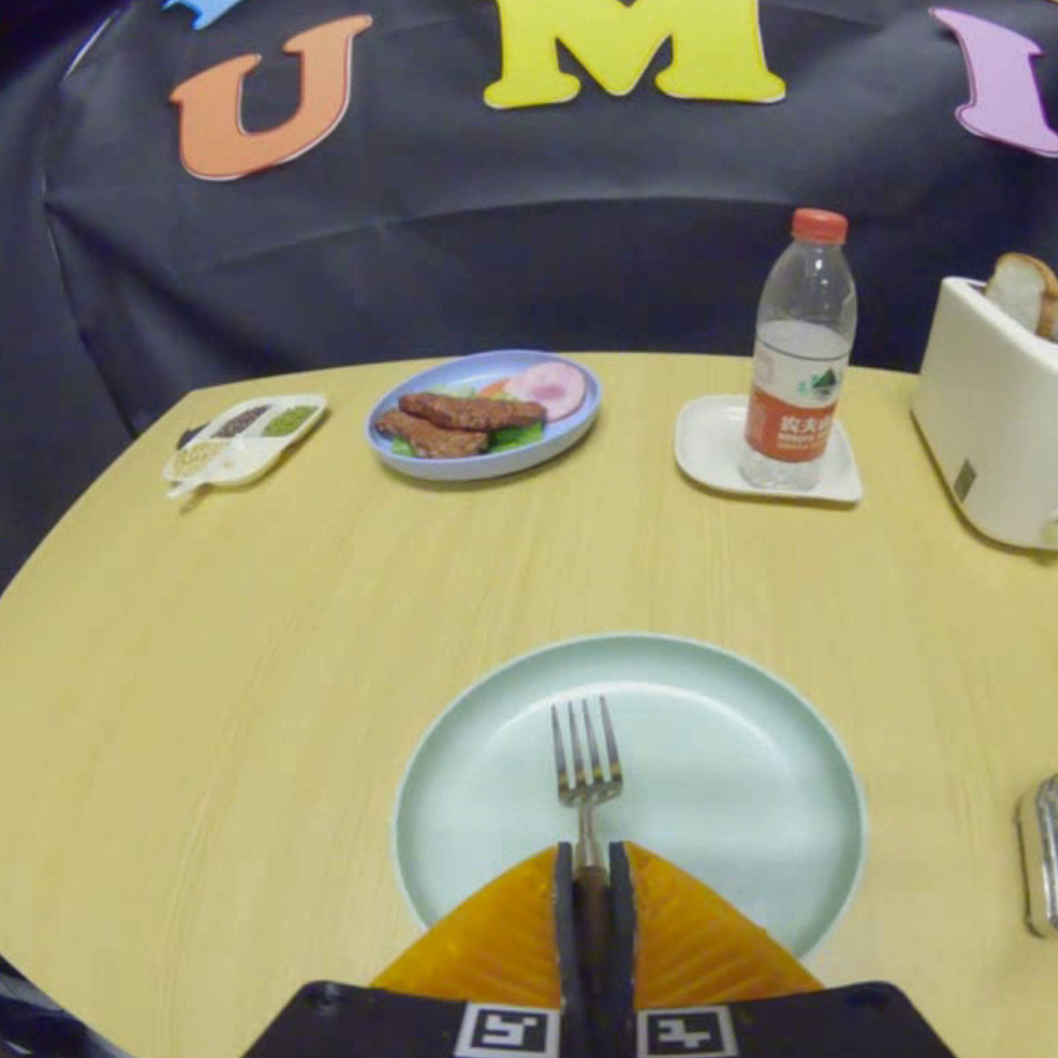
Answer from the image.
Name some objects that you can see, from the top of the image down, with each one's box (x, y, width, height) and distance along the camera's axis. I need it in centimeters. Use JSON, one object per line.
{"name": "plastic water bottle", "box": [740, 208, 116, 282], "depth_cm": 31.3}
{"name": "blue oval plate", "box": [364, 349, 238, 132], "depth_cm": 55.2}
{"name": "brown cooked meat", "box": [399, 393, 147, 39], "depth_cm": 46.8}
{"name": "white square plate", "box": [674, 395, 189, 108], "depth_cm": 46.1}
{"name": "light green plate", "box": [393, 634, 472, 321], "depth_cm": 26.6}

